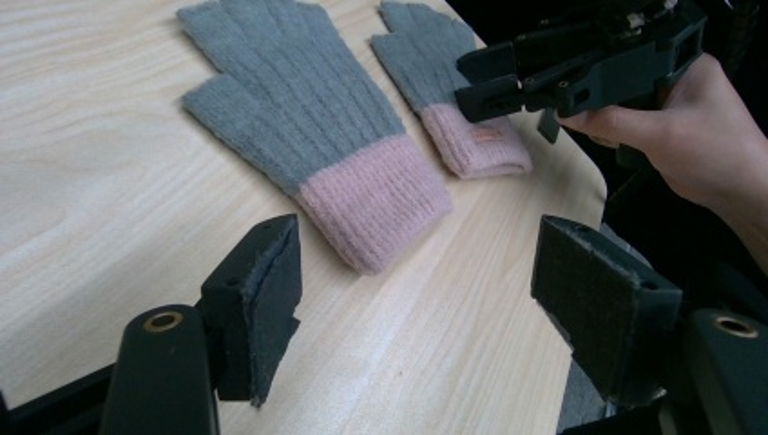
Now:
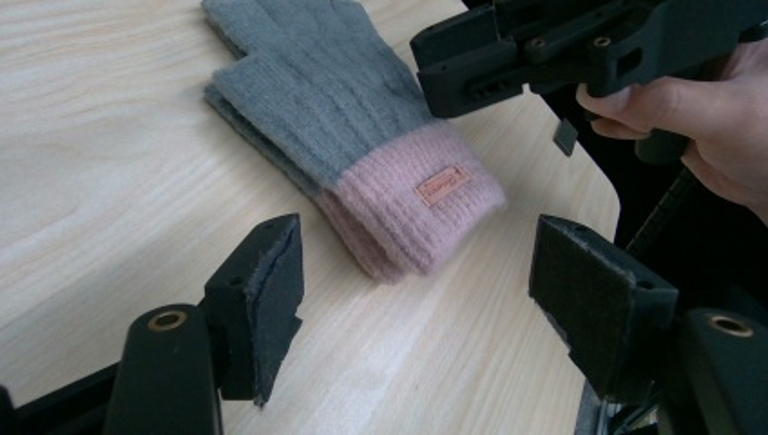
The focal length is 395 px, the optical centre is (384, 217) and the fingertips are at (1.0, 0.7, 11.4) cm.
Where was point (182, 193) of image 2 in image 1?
[164, 198]
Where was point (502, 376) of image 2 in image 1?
[487, 360]
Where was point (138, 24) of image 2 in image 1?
[116, 39]
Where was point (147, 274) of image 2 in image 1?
[133, 277]
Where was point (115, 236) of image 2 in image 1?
[101, 242]
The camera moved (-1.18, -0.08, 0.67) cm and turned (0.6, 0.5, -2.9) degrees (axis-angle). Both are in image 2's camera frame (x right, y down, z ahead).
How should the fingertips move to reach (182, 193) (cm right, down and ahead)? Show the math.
Same point in image 1: (164, 198)
Lens distortion: small
Without the rotation = (164, 198) rotated by (-0.6, -0.5, 2.9) degrees = (161, 191)
Disparity in x = 161 - 182 = -21 px
Pixels from centre = 161 - 384 = -223 px
Depth = (focal length * move right - pixels from centre * move ahead) / disparity = (395 * (-1.18) - (-223) * 0.67) / (-21) = (-466.1 - (-149.41)) / (-21) = -316.69 / (-21) = 15.1 cm
Right of the camera = (x - centre x) * depth / focal length = (182 - 384) * 15.1 / 395 = -7.7 cm
Down from the camera = (y - centre y) * depth / focal length = (193 - 217) * 15.1 / 395 = -0.9 cm
Offset = (right, down, depth) - fingertips = (-7.7, -0.9, 15.1) - (1.0, 0.7, 11.4) = (-8.7, -1.6, 3.7) cm
Would closing now pinch that exact spot? no
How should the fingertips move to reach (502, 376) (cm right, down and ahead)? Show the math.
Same point in image 1: (487, 360)
Lens distortion: small
Without the rotation = (487, 360) rotated by (-0.6, -0.5, 2.9) degrees = (476, 369)
Disparity in x = 476 - 502 = -26 px
Pixels from centre = 476 - 384 = 92 px
Depth = (focal length * move right - pixels from centre * move ahead) / disparity = (395 * (-1.18) - 92 * 0.67) / (-26) = (-466.1 - 61.64) / (-26) = -527.74 / (-26) = 20.3 cm
Right of the camera = (x - centre x) * depth / focal length = (502 - 384) * 20.3 / 395 = 6.1 cm
Down from the camera = (y - centre y) * depth / focal length = (376 - 217) * 20.3 / 395 = 8.2 cm
Offset = (right, down, depth) - fingertips = (6.1, 8.2, 20.3) - (1.0, 0.7, 11.4) = (5.1, 7.5, 8.9) cm
Would closing now pinch that exact spot? no
